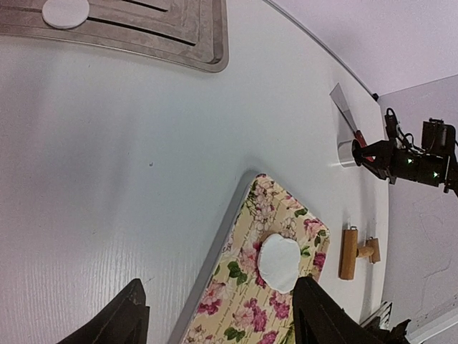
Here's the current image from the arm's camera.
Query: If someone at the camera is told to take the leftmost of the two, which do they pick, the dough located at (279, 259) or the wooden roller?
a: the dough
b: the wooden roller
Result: a
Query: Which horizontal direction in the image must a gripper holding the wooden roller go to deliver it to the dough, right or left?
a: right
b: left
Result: b
